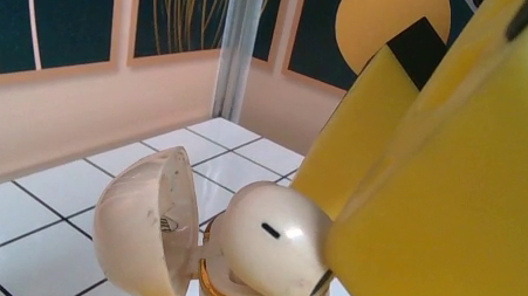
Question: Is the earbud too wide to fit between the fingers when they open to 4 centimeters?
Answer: No.

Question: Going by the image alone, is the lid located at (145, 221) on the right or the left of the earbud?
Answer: Left.

